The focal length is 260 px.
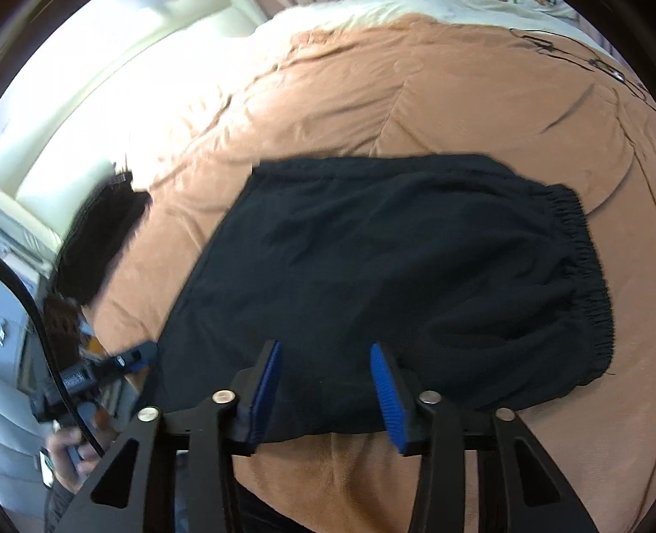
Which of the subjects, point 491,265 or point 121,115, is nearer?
point 491,265

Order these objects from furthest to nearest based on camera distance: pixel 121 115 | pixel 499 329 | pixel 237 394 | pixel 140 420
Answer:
pixel 121 115 → pixel 499 329 → pixel 237 394 → pixel 140 420

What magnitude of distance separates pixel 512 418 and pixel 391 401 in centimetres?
4.2

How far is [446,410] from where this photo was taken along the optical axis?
0.220ft

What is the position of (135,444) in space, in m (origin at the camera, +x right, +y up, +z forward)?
(-0.053, -0.048, 0.047)

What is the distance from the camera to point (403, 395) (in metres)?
0.076

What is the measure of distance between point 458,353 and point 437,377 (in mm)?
21

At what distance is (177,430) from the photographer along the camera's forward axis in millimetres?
58

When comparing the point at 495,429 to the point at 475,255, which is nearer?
the point at 495,429

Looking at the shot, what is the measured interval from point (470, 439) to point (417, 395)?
0.023 meters

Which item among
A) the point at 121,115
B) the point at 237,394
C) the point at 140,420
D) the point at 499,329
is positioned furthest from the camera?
the point at 121,115

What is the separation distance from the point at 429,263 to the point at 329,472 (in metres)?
0.180

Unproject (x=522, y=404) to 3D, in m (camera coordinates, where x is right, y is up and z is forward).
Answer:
(0.131, -0.090, 0.127)

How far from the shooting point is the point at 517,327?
15.1cm

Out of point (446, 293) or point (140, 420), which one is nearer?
point (140, 420)

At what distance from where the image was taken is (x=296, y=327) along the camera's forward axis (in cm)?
20.6

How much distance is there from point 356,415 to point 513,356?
4.43 inches

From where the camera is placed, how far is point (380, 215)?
22.4 cm

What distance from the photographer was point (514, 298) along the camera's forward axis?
0.155 metres

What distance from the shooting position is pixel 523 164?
8.61 inches

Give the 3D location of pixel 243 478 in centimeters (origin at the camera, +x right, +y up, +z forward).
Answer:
(-7.9, -19.7, 18.6)

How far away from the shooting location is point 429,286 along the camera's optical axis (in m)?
0.181

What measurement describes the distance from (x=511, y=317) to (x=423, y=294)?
68mm
